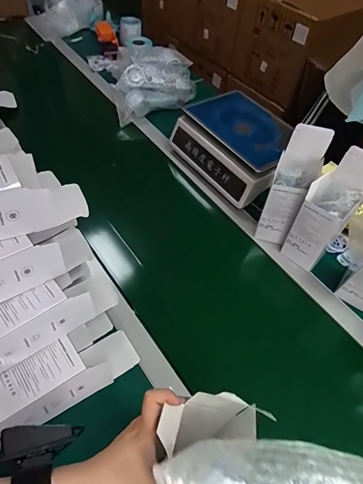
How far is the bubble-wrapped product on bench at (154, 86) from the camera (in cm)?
103.1
